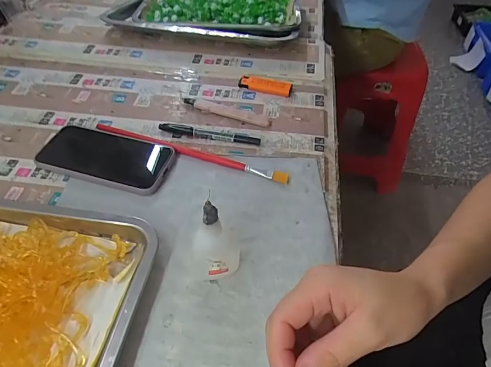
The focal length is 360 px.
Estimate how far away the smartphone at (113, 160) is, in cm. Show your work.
Edge pixels: (44, 145), (165, 174)
Real size parallel to the image plane ≈ 15.6 cm
Size in the image = √((165 − 44)² + (174 − 145)²) = 124 px
Depth = focal length × real size ÷ size in the image = 360 × 15.6 ÷ 124 = 45.3 cm
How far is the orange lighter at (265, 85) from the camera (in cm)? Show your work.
Edge pixels: (238, 81), (291, 90)
Real size parallel to the image plane ≈ 8.1 cm
Size in the image = √((291 − 238)² + (90 − 81)²) = 54 px
Depth = focal length × real size ÷ size in the image = 360 × 8.1 ÷ 54 = 54.0 cm
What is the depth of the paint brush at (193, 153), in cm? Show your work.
Edge pixels: (95, 128), (289, 180)
Real size parallel to the image plane ≈ 25.5 cm
Size in the image = √((289 − 95)² + (180 − 128)²) = 201 px
Depth = focal length × real size ÷ size in the image = 360 × 25.5 ÷ 201 = 45.7 cm
